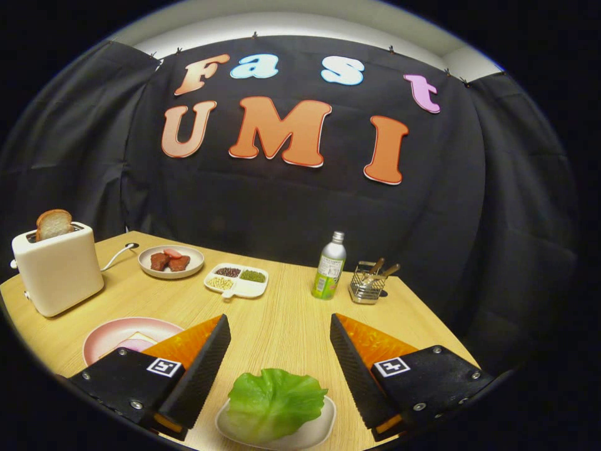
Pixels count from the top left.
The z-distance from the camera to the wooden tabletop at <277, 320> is 38 cm.
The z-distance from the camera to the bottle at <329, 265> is 47 cm.
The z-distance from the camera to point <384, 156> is 71 cm.
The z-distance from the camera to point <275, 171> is 76 cm.
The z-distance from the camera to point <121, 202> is 81 cm.
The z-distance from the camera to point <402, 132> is 68 cm.
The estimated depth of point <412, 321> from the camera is 40 cm.
